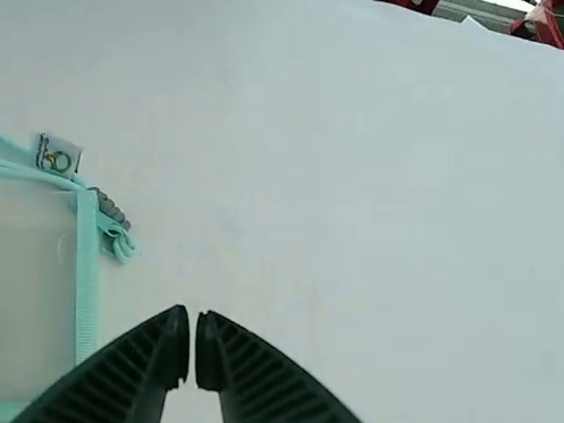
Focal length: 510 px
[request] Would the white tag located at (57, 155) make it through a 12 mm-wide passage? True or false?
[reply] False.
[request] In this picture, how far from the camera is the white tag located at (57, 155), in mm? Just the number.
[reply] 337
